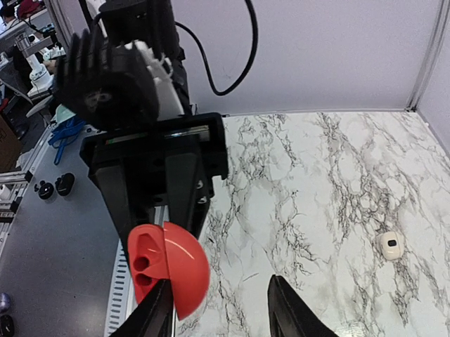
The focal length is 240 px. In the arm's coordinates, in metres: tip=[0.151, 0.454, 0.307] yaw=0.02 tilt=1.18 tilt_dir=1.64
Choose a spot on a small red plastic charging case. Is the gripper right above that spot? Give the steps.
Small red plastic charging case: at (167, 253)
Going straight down, the gripper lands at: (240, 327)
Gap right in the picture: about -0.023 m
Gap up in the picture: about 0.015 m
Picture right, in the arm's axes = (cos(yaw), sin(yaw)) = (cos(0.02), sin(0.02)) = (1.000, 0.020)
Picture up, in the arm's axes = (-sin(yaw), cos(yaw)) = (-0.020, 1.000)
Move = gap right * picture right + gap up * picture up = -0.023 * (1.000, 0.020) + 0.015 * (-0.020, 1.000) = (-0.023, 0.015) m
New position = tip + move = (0.151, 0.454) + (-0.023, 0.015) = (0.128, 0.469) m
Length of the move = sqrt((-0.023)^2 + 0.015^2) = 0.027 m
Lined up (within 0.02 m)? 0.027 >= 0.02, so no
